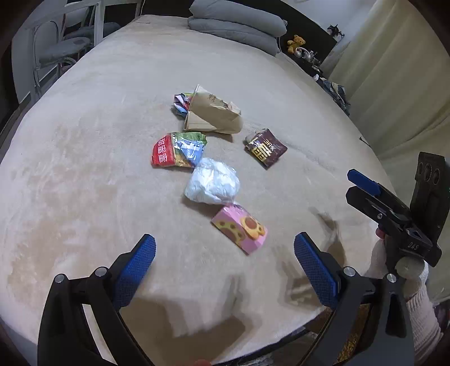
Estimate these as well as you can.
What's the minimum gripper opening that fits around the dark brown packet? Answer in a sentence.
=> The width of the dark brown packet is 62 millimeters.
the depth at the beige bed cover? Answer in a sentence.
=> The distance between the lens and the beige bed cover is 161 millimeters.
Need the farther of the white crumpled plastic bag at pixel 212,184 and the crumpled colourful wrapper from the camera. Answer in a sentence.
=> For the white crumpled plastic bag at pixel 212,184 versus the crumpled colourful wrapper, the deeper object is the crumpled colourful wrapper.
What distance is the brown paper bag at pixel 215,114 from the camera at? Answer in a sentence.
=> The picture puts the brown paper bag at pixel 215,114 at a depth of 228 millimeters.
